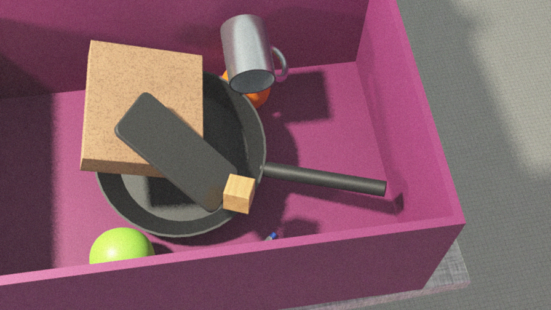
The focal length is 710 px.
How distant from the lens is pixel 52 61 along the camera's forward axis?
1.032 m

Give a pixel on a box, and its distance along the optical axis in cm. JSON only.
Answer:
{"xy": [122, 89], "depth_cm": 90.4}

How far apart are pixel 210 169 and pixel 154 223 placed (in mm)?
142

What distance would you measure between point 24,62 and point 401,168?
0.560 m

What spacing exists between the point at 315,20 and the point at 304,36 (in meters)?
0.037

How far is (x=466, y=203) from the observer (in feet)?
6.182

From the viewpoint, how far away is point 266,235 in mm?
992

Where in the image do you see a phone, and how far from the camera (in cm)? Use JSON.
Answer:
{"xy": [175, 151], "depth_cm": 86.7}

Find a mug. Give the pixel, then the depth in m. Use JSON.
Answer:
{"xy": [250, 55], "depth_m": 0.943}

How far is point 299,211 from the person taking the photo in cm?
101.3

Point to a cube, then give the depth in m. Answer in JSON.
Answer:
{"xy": [238, 194], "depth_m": 0.854}

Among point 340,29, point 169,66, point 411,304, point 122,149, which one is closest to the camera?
point 122,149

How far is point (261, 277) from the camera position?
822mm

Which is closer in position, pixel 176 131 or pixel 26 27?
pixel 176 131

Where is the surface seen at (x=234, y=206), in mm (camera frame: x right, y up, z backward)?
(-50, -64, -869)

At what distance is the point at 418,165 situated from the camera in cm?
88.5

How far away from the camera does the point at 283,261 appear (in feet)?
2.588

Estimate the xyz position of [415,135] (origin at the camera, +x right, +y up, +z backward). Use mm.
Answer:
(175, 25, -882)

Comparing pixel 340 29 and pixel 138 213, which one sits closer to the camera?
pixel 138 213

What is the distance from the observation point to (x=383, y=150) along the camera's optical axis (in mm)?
1043

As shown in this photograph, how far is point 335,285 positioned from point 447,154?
1.153 meters
